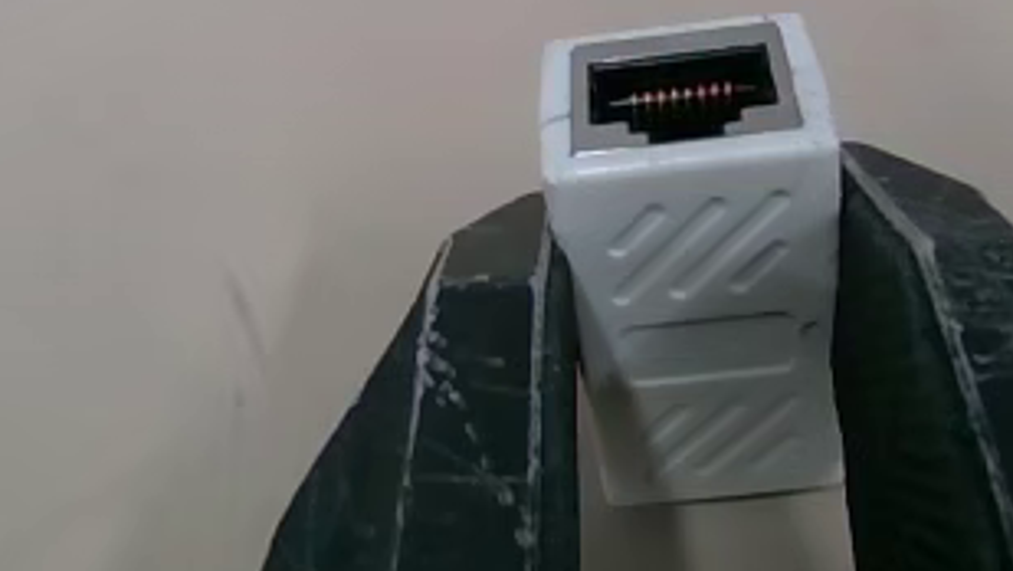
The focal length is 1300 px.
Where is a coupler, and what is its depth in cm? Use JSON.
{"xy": [690, 254], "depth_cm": 8.8}
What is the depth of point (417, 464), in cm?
6.5
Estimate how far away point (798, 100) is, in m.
0.088
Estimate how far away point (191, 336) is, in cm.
12.6
